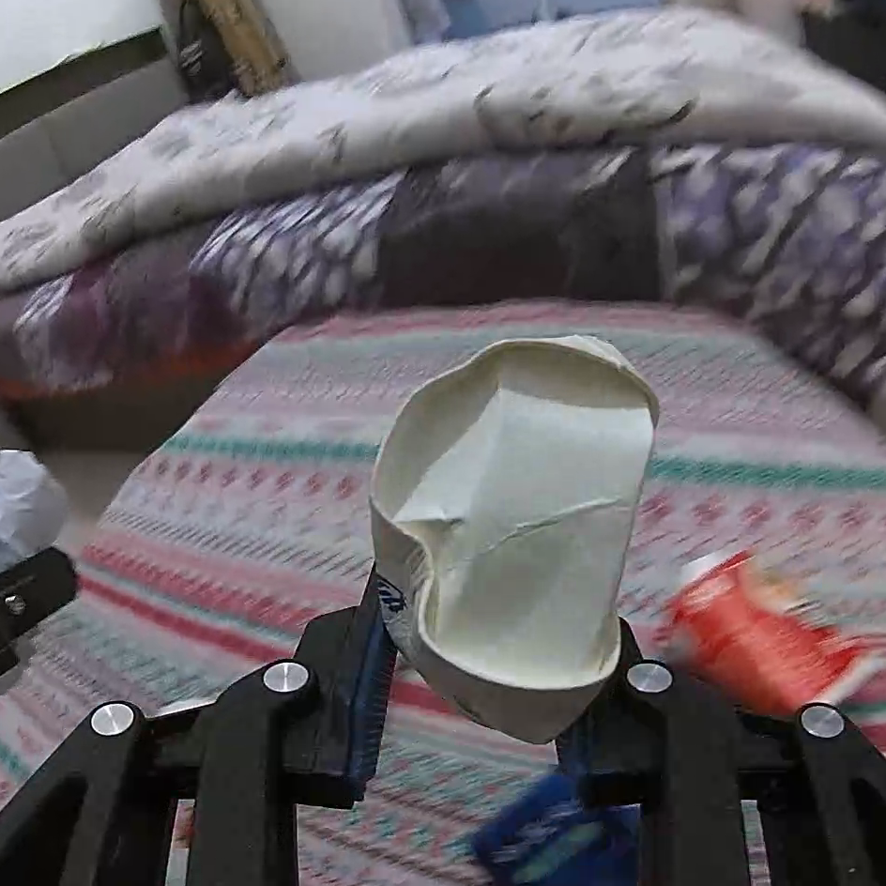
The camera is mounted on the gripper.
the dark blue wrapper depth (from camera) = 15.9 cm
the squashed white paper cup seen at (517, 527) depth (from camera) = 8.1 cm
the crushed red cup seen at (743, 632) depth (from camera) = 20.8 cm
width of the squashed white paper cup seen at (517, 527) in scene = 3.9 cm
